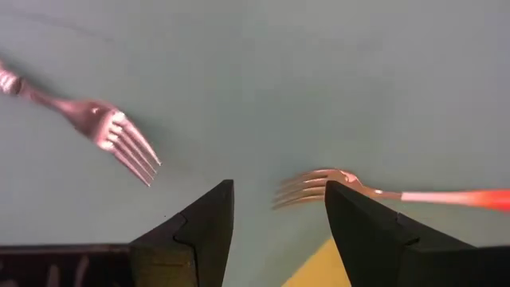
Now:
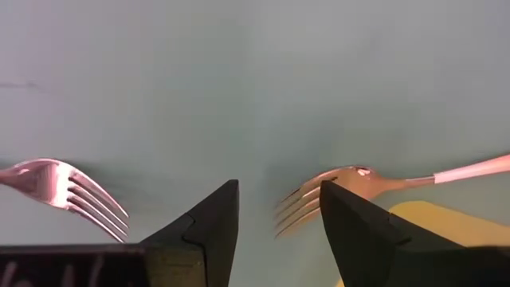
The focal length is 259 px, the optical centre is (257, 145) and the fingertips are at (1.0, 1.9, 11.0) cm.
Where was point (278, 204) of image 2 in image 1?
[279, 184]
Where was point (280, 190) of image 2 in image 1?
[279, 174]
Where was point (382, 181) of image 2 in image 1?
[360, 186]
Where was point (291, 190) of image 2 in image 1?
[289, 177]
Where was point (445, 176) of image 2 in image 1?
[412, 196]
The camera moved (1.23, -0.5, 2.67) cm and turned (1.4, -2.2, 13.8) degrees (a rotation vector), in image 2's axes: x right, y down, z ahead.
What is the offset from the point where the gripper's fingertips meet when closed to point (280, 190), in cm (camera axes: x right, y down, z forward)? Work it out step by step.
In image 1: (279, 174)
Lens distortion: small
With the camera's turn undone = (279, 174) rotated by (-1.4, 2.2, -13.8) degrees = (296, 173)
Shift in y = 173 - 190 = -17 px
Pixels from centre = 173 - 145 = 28 px
Depth = (focal length × move down - pixels from centre × move ahead) / shift = (259 × (-0.5) - 28 × 2.67) / (-17) = (-129.5 - 74.76) / (-17) = -204.26 / (-17) = 12.0 cm
Right of the camera = (x - centre x) × depth / focal length = (280 - 257) × 12.0 / 259 = 1.1 cm
Down from the camera = (y - centre y) × depth / focal length = (190 - 145) × 12.0 / 259 = 2.1 cm
From the fingertips = (right, down, depth) - fingertips = (1.1, 2.1, 12.0) - (1.0, 1.9, 11.0) = (0.1, 0.2, 1.0) cm
Between the fingers? maybe
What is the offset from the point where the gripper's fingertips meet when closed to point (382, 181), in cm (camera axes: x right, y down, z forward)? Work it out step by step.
In image 1: (360, 186)
Lens distortion: small
With the camera's turn undone = (360, 186) rotated by (-1.4, 2.2, -13.8) degrees = (380, 166)
Shift in y = 166 - 181 = -15 px
Pixels from centre = 166 - 145 = 21 px
Depth = (focal length × move down - pixels from centre × move ahead) / shift = (259 × (-0.5) - 21 × 2.67) / (-15) = (-129.5 - 56.07) / (-15) = -185.57 / (-15) = 12.4 cm
Right of the camera = (x - centre x) × depth / focal length = (382 - 257) × 12.4 / 259 = 6.0 cm
Down from the camera = (y - centre y) × depth / focal length = (181 - 145) × 12.4 / 259 = 1.7 cm
From the fingertips = (right, down, depth) - fingertips = (6.0, 1.7, 12.4) - (1.0, 1.9, 11.0) = (5.0, -0.2, 1.4) cm
Between the fingers? no
